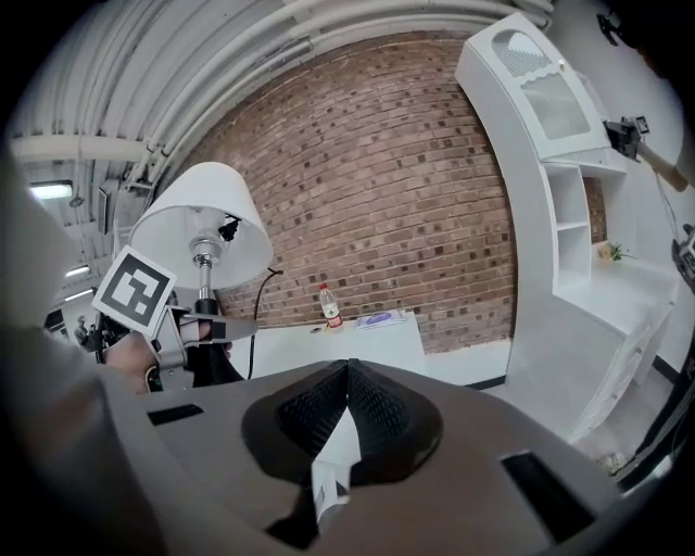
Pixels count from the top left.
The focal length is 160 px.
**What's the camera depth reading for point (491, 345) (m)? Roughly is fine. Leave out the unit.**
0.77

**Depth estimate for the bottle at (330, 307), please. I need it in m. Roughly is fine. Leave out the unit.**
0.67

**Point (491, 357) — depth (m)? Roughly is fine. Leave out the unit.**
0.77

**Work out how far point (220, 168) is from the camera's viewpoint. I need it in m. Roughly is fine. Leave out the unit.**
0.17

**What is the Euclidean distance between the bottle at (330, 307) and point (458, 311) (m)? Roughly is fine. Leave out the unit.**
0.69

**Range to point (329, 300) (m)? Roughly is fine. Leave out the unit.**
0.67

